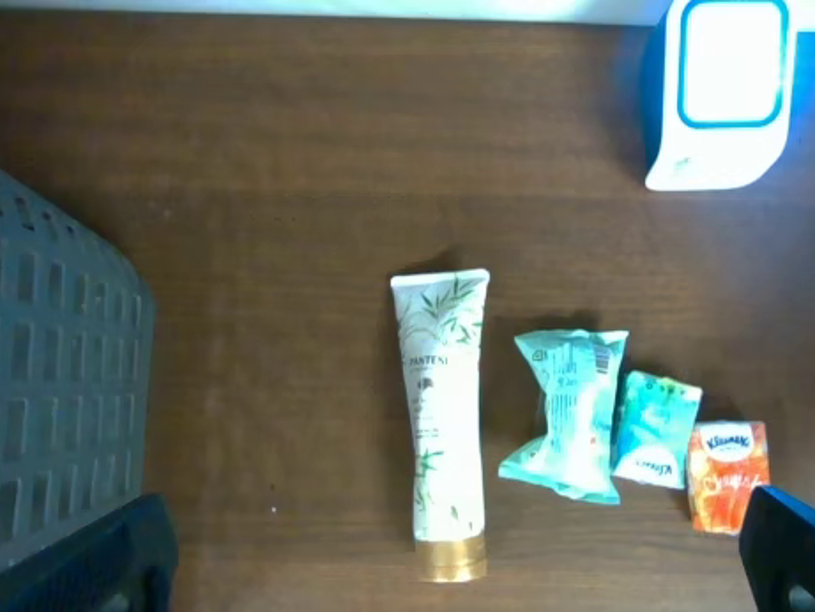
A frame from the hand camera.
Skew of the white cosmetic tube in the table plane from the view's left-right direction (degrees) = 89°
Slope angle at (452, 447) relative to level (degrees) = 20°
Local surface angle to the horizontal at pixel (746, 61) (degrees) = 18°
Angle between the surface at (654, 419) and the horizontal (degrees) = 4°
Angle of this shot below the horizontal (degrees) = 80°
